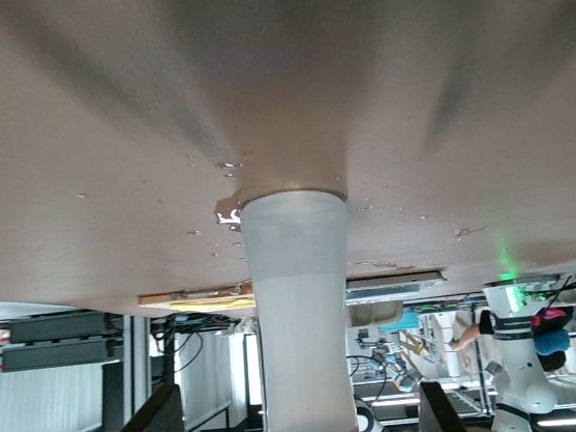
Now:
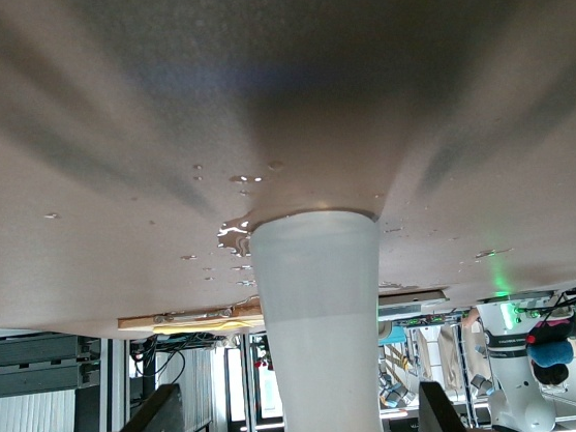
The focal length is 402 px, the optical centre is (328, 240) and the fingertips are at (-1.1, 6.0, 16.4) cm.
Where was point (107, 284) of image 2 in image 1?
[127, 258]
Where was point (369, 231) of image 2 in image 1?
[338, 210]
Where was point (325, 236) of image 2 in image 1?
[297, 212]
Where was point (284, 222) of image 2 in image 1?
[264, 202]
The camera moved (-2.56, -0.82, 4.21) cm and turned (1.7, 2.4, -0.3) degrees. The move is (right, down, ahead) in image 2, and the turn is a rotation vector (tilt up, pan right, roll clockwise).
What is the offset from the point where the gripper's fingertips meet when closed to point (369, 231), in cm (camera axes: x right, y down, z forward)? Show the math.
In image 1: (338, 210)
Lens distortion: small
Without the rotation = (338, 210) rotated by (-1.7, -2.4, 0.3) degrees = (321, 222)
Disparity in x = 321 − 369 = -48 px
Pixels from centre = 321 − 328 = -7 px
Depth = (focal length × move right − pixels from centre × move ahead) / disparity = (402 × (-2.56) − (-7) × 4.21) / (-48) = (-1029.12 − (-29.47)) / (-48) = -999.65 / (-48) = 20.8 cm
Right of the camera = (x − centre x) × depth / focal length = (369 − 328) × 20.8 / 402 = 2.1 cm
Down from the camera = (y − centre y) × depth / focal length = (231 − 240) × 20.8 / 402 = -0.5 cm
From the fingertips = (right, down, depth) − fingertips = (2.1, -0.5, 20.8) − (-1.1, 6.0, 16.4) = (3.2, -6.5, 4.4) cm
Between the fingers? no
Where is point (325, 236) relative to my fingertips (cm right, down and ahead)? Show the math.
In image 1: (297, 212)
Lens distortion: small
Without the rotation = (297, 212) rotated by (-1.7, -2.4, 0.3) degrees = (280, 224)
Disparity in x = 280 − 325 = -45 px
Pixels from centre = 280 − 328 = -48 px
Depth = (focal length × move right − pixels from centre × move ahead) / disparity = (402 × (-2.56) − (-48) × 4.21) / (-45) = (-1029.12 − (-202.08)) / (-45) = -827.04 / (-45) = 18.4 cm
Right of the camera = (x − centre x) × depth / focal length = (325 − 328) × 18.4 / 402 = -0.1 cm
Down from the camera = (y − centre y) × depth / focal length = (236 − 240) × 18.4 / 402 = -0.2 cm
From the fingertips = (right, down, depth) − fingertips = (-0.1, -0.2, 18.4) − (-1.1, 6.0, 16.4) = (1.0, -6.2, 2.0) cm
Between the fingers? no
